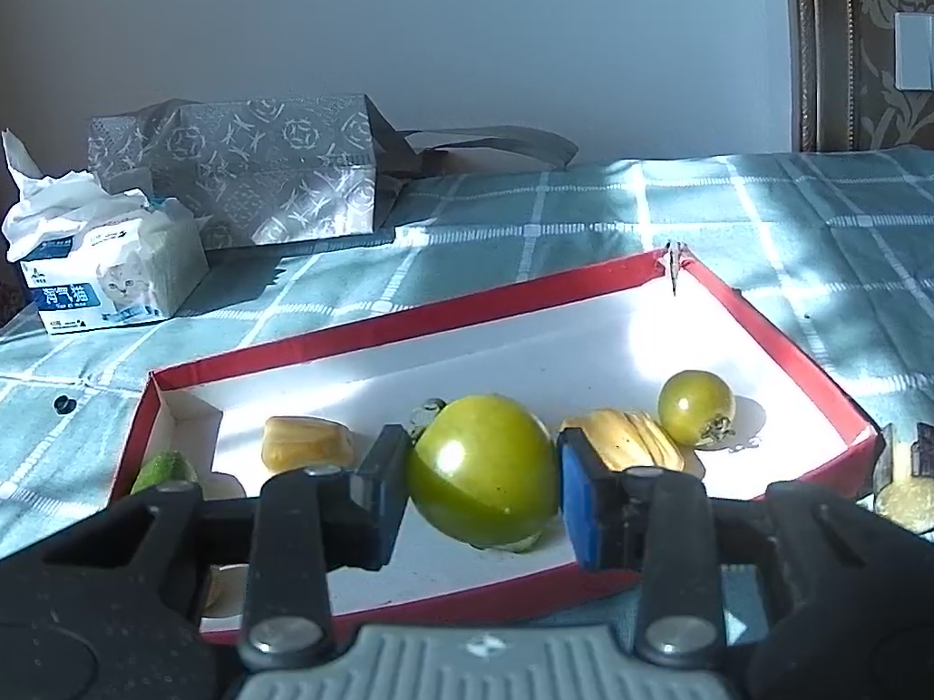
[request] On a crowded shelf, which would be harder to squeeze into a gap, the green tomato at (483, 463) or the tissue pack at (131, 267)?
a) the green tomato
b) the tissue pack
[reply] b)
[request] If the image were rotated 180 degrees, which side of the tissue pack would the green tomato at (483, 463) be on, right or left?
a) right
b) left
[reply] b)
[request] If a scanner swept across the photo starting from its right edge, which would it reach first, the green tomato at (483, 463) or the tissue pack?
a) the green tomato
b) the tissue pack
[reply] a)
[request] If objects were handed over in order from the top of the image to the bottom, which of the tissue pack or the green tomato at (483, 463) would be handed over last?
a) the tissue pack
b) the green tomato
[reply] b)
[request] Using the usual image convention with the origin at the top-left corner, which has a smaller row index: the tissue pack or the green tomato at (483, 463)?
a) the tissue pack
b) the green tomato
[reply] a)
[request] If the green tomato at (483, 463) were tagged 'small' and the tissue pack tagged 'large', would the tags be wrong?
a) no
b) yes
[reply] a)
